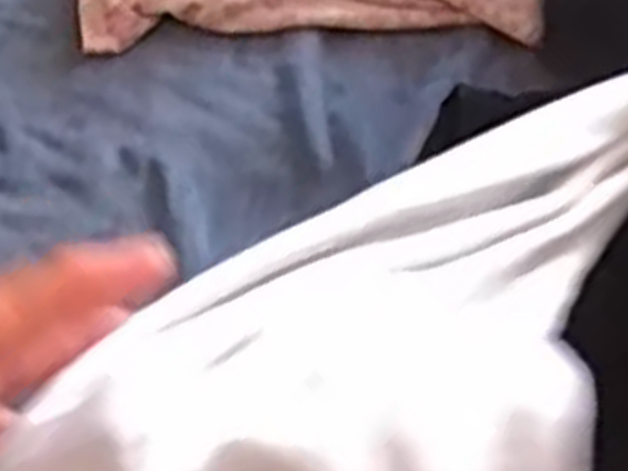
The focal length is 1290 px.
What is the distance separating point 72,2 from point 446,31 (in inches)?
6.86

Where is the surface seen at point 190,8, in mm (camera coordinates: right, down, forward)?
(-56, -104, 586)

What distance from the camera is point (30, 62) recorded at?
0.579m

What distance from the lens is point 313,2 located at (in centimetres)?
58.8

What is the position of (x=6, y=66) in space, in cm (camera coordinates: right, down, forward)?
(-14.0, -7.7, 57.8)

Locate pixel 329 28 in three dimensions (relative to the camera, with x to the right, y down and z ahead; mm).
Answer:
(7, -94, 585)

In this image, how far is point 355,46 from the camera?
0.580 meters

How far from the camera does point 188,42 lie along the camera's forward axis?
586 millimetres

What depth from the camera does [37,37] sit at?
59.1 centimetres

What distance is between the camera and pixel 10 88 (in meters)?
0.566

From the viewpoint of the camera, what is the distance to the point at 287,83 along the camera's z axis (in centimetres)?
55.8

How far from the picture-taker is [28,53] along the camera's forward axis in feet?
1.912

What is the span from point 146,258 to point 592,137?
145 millimetres

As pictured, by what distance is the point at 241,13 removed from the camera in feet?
1.930
